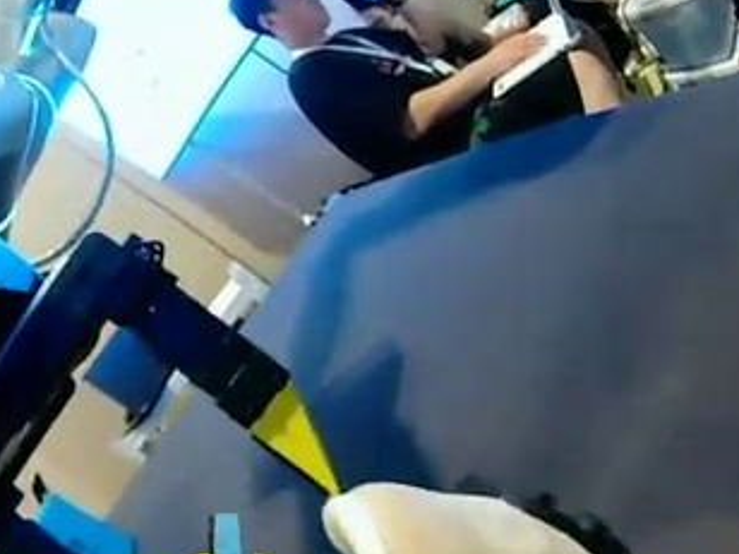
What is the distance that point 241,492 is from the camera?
440 mm

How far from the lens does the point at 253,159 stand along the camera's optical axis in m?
2.032

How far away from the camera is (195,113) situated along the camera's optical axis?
1.779 m

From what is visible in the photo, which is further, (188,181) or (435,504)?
(188,181)

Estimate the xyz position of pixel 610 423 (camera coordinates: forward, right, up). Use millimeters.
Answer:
(199, 109, -57)

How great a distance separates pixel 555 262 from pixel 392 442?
156mm

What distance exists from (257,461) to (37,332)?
371 millimetres

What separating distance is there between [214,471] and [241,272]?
1340 millimetres

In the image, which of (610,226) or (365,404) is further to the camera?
(365,404)

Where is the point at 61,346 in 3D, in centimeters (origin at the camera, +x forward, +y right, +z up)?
(13.1, -9.2, -1.9)

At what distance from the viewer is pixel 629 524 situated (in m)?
0.157

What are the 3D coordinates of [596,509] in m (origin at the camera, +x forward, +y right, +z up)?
(0.174, 0.096, -0.085)

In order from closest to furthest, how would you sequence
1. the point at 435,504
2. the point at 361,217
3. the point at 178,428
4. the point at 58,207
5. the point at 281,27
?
the point at 435,504 → the point at 361,217 → the point at 178,428 → the point at 281,27 → the point at 58,207

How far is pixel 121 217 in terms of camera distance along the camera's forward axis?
204.0cm

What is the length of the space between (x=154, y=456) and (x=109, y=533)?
0.283 metres

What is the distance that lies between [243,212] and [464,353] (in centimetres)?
192.4

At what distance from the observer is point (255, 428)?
0.464 ft

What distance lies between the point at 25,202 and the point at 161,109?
0.845 meters

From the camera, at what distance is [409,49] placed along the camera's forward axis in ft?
4.791

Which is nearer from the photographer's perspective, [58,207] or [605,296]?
[605,296]

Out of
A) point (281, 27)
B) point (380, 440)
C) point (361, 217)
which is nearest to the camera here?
point (380, 440)

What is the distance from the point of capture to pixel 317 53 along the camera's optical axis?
124.3 centimetres

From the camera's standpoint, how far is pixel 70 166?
1948 millimetres
